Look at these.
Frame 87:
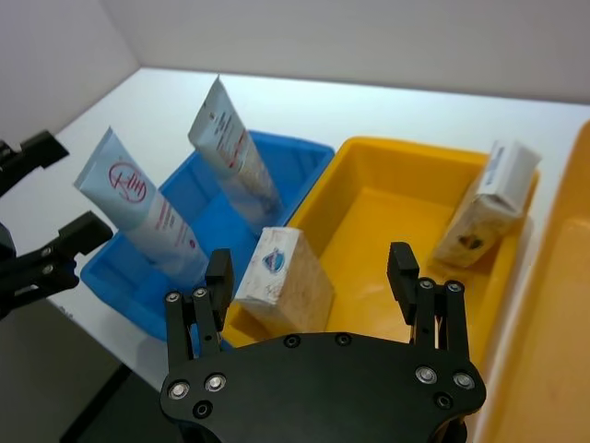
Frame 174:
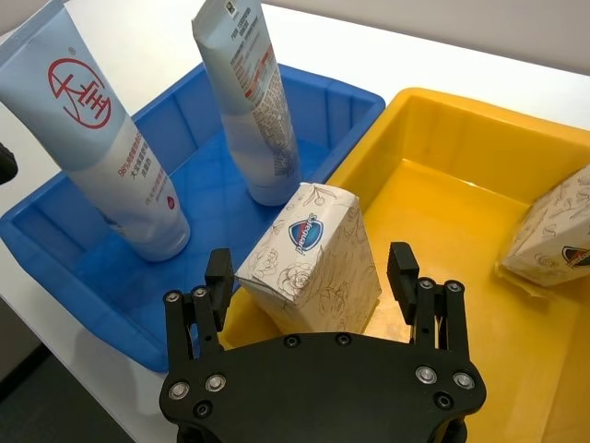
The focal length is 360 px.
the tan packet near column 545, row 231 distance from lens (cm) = 21
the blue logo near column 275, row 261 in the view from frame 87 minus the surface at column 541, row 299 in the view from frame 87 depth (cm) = -4
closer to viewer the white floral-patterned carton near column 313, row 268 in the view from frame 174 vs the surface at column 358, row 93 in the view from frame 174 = white floral-patterned carton near column 313, row 268 in the view from frame 174
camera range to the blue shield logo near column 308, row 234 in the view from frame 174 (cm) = 16
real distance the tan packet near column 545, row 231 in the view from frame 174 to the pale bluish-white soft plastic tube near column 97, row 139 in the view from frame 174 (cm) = 26
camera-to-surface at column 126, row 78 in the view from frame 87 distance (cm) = 84
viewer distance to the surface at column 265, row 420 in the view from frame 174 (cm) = 10
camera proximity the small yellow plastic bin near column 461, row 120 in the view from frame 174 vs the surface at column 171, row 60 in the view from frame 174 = small yellow plastic bin near column 461, row 120 in the view from frame 174
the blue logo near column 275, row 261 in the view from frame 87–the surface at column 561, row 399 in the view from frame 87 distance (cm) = 22
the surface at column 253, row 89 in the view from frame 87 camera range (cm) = 65
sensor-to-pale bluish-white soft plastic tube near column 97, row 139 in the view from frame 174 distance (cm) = 20
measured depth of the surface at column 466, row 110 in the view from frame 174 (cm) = 25
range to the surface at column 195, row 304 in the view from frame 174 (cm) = 15
